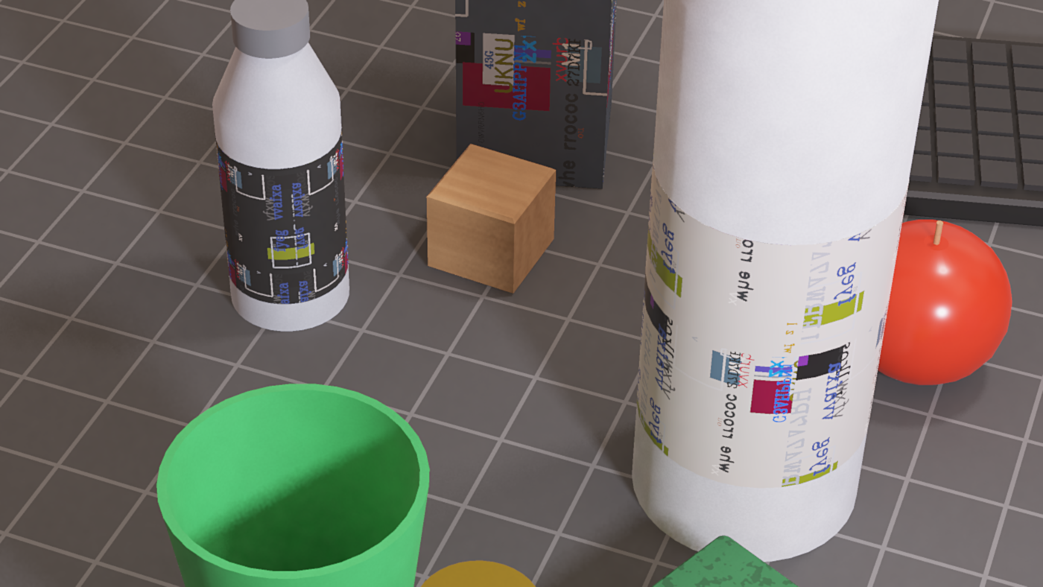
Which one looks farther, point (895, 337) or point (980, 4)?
point (980, 4)

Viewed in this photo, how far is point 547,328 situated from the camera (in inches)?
36.00

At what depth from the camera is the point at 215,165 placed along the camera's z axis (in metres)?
0.997

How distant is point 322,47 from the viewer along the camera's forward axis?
1070 mm

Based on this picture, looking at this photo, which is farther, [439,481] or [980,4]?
[980,4]

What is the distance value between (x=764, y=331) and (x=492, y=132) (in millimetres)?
264

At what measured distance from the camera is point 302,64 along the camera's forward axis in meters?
0.842

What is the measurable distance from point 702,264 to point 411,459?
0.119 meters

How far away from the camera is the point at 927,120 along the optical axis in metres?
1.002

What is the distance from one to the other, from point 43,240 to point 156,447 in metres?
0.144

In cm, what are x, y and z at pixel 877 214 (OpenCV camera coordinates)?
(11.8, -2.6, 72.0)

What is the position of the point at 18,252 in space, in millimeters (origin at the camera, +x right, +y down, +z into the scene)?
(-220, -18, 948)

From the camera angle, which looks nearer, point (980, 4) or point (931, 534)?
point (931, 534)

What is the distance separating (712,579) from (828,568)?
0.077 metres

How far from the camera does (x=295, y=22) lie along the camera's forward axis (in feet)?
2.719

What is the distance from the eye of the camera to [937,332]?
33.48 inches

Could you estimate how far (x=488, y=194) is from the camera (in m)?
0.916
